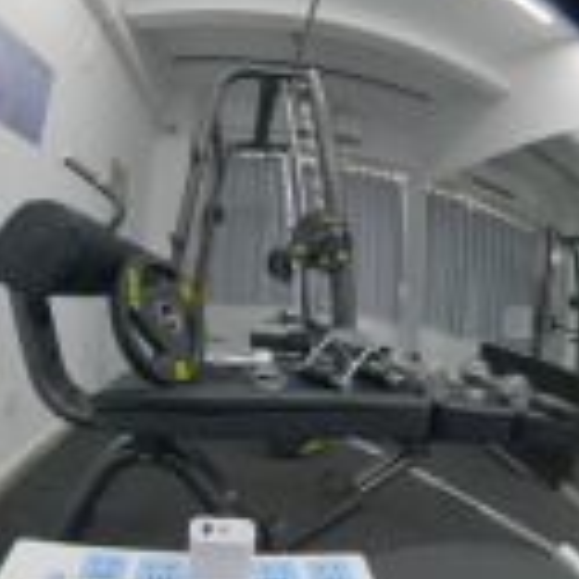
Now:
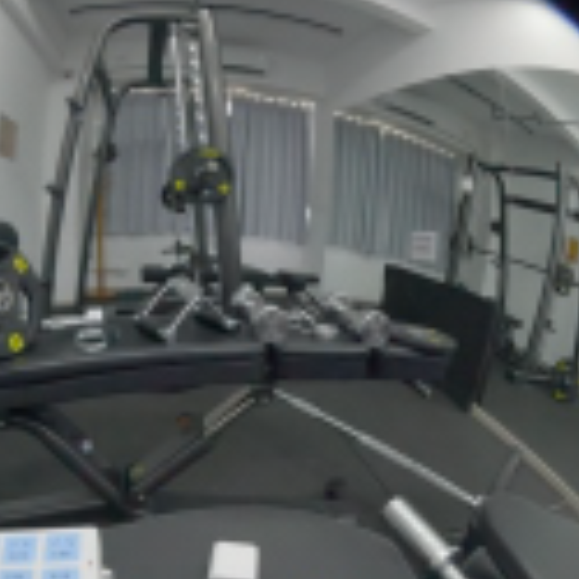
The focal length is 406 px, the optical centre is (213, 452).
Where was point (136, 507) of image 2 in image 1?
hidden
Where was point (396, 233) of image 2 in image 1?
[483, 313]
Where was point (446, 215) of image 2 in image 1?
[529, 293]
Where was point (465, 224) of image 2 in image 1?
[548, 301]
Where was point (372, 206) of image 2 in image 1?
[462, 284]
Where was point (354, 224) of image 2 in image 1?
[445, 303]
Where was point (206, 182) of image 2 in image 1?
[326, 249]
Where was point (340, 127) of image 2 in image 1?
[431, 201]
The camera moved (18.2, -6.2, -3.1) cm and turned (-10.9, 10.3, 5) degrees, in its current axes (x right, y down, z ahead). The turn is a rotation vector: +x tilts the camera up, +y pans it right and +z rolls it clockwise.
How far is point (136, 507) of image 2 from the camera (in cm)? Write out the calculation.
Same point in image 1: hidden, so can't triangulate
Estimated depth ≈ 103.1 cm
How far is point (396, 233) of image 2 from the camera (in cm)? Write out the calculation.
Same point in image 1: (483, 313)
Lens distortion: too large to triangulate
Estimated depth ≈ 419.9 cm
